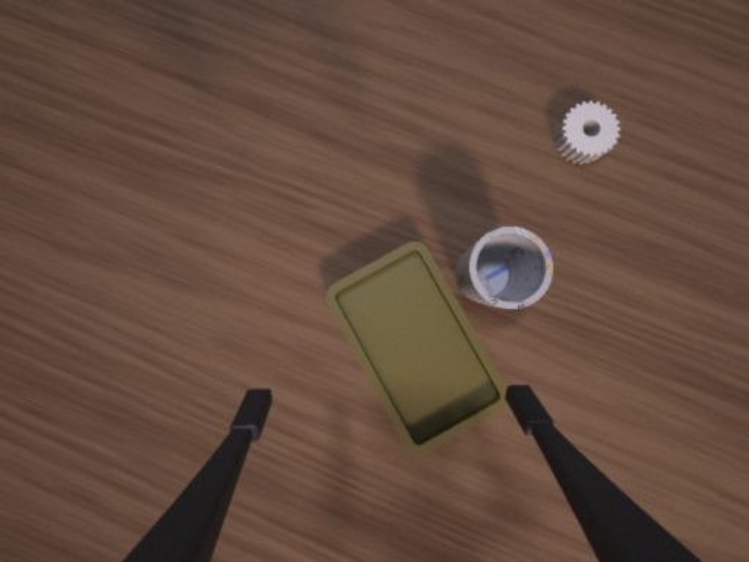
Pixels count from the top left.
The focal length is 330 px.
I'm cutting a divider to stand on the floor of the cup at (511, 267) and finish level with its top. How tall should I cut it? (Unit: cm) 5.2
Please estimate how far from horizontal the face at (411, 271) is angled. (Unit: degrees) 0
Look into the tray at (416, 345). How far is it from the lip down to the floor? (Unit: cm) 0.9
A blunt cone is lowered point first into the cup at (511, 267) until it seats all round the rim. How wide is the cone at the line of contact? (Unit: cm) 4.4
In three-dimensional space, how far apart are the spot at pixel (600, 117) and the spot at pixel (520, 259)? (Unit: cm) 13.3
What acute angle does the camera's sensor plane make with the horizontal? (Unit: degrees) 4
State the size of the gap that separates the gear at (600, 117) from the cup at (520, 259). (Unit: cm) 9.3
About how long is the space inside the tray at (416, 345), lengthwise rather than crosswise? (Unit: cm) 12.9
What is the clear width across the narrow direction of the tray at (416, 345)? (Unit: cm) 7.3
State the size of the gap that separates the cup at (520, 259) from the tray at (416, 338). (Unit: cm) 0.8
